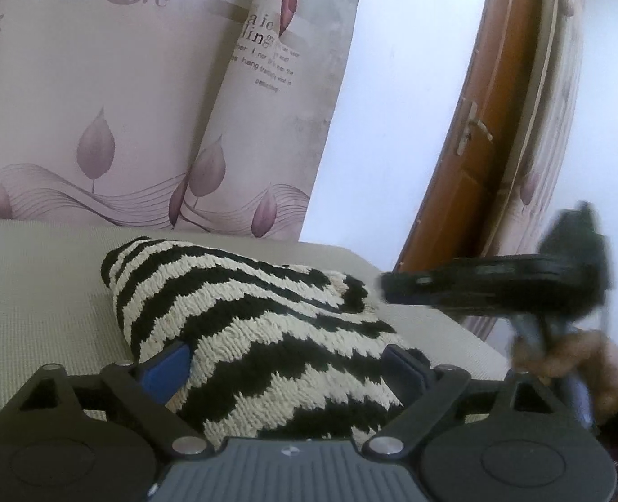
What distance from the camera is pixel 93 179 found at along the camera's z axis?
35.9 cm

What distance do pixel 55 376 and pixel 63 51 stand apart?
37.6cm

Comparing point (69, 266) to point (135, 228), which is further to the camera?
point (135, 228)

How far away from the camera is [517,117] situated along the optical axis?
1.083m

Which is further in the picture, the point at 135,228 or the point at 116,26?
the point at 135,228

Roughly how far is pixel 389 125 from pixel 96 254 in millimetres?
607

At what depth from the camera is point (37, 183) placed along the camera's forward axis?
30.5 centimetres

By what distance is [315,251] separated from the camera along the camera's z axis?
61.2cm

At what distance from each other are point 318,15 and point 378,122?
0.273 meters

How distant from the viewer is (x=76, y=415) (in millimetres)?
56

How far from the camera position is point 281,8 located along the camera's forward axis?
13.86 inches

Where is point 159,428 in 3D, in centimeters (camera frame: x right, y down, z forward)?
(-3.2, 3.8, 6.1)

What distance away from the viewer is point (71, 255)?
0.959 ft

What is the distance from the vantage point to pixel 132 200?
408mm

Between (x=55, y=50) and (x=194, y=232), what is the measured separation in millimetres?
327

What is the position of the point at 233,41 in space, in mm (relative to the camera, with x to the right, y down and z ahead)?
(-96, -283, 382)

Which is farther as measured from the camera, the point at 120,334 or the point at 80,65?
the point at 80,65

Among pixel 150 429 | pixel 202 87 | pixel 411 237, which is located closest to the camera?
pixel 150 429

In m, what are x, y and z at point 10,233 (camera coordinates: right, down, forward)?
(-0.338, -0.026, 0.271)

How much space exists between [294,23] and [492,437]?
521 mm

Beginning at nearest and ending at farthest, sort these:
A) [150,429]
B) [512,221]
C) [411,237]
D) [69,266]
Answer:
[150,429] < [69,266] < [411,237] < [512,221]

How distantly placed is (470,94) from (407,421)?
3.299 feet

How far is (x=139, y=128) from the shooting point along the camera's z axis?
1.206ft
